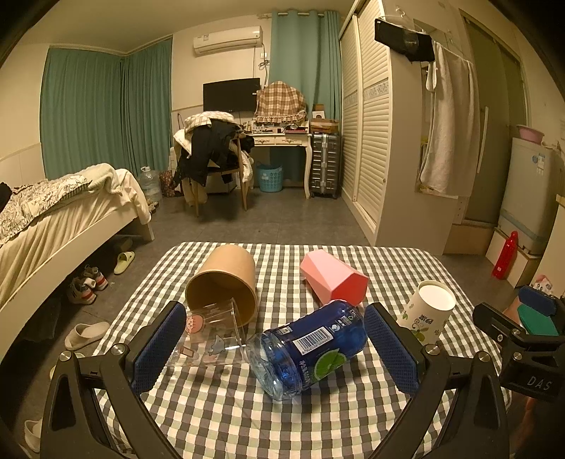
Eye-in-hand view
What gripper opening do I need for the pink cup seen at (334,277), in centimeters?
That'd be about 6.4 cm.
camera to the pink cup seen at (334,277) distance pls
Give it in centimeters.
Maybe 26.5 cm.
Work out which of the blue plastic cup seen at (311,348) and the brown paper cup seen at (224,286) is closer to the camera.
Pretty sure it's the blue plastic cup.
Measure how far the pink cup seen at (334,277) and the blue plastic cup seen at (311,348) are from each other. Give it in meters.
Roughly 0.116 m in a straight line.
